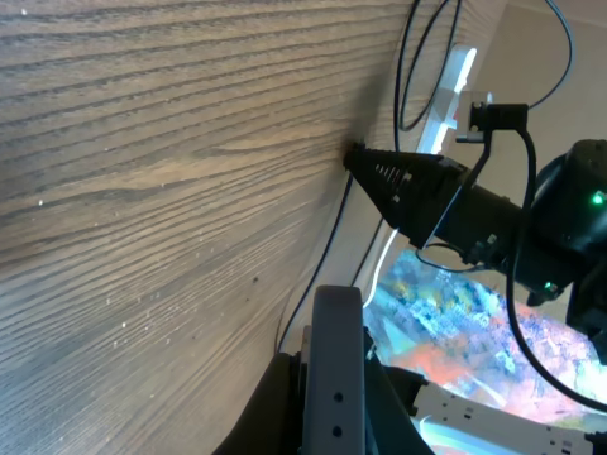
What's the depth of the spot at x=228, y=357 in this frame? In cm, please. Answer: about 34.1 cm
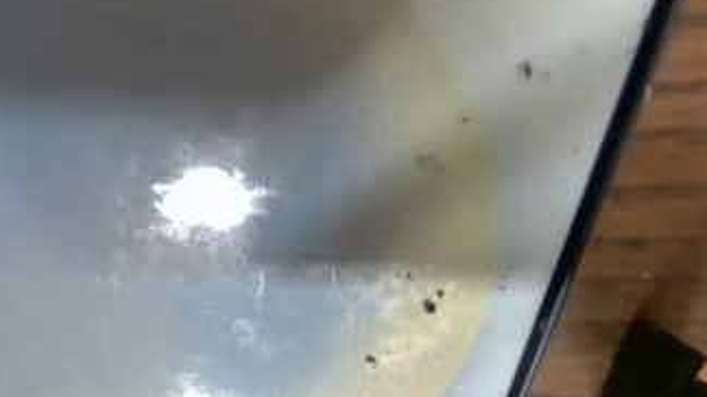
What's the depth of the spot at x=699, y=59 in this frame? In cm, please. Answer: about 7.5 cm
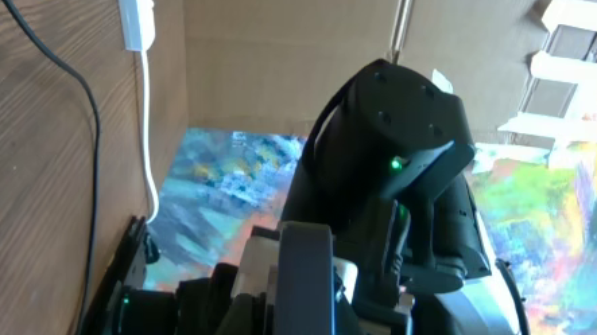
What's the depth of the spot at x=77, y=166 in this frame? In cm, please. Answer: about 42.9 cm
